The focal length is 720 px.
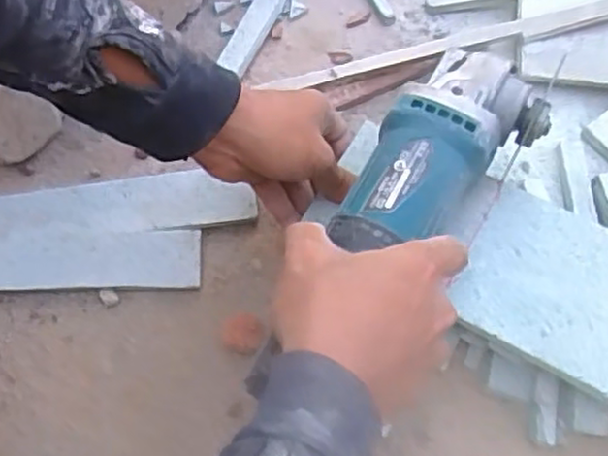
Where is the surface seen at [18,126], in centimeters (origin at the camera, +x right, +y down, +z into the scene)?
(-20.7, -7.3, 50.0)

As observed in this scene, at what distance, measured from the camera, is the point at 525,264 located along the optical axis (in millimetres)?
460

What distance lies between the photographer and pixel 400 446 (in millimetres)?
464

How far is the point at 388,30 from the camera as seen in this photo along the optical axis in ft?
1.98

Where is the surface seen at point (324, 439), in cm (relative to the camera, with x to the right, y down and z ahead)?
(0.7, 8.0, 28.2)

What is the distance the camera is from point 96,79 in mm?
332

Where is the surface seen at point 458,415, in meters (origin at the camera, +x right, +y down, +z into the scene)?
(0.095, 0.116, 0.473)

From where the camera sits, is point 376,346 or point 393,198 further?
point 393,198

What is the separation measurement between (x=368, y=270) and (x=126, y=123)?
5.75 inches

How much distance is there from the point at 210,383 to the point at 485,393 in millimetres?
175

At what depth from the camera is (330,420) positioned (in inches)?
11.37

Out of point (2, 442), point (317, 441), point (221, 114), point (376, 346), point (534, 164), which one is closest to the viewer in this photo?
point (317, 441)

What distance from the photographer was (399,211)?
0.39m

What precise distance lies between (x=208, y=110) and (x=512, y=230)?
0.21 meters

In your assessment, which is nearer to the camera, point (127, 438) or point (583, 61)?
point (127, 438)

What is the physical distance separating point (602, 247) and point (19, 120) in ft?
1.31

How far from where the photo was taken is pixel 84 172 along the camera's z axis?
545mm

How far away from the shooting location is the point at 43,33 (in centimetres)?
30.8

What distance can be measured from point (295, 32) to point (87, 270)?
0.885 ft

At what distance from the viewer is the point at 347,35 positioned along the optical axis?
1.982 feet

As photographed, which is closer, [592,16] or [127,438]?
[127,438]

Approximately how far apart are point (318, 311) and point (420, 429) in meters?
0.18

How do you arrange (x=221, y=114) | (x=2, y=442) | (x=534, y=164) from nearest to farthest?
(x=221, y=114)
(x=2, y=442)
(x=534, y=164)
